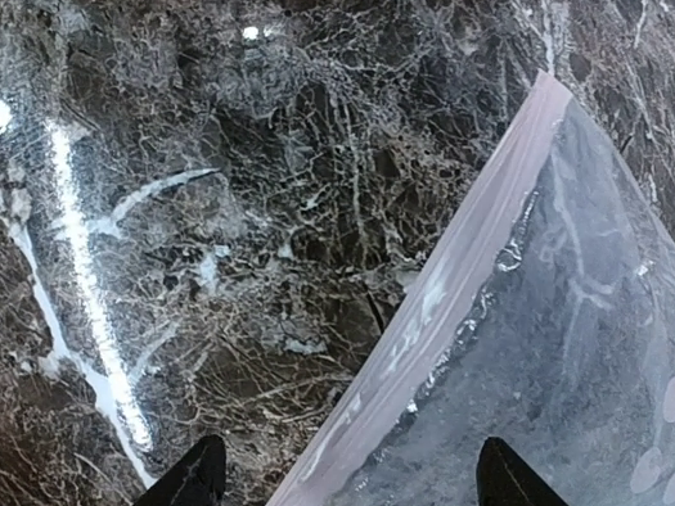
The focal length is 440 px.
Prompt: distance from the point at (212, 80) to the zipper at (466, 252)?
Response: approximately 126 mm

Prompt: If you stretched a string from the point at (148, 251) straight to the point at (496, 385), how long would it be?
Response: approximately 159 mm

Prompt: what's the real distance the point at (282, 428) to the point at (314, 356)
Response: approximately 33 mm

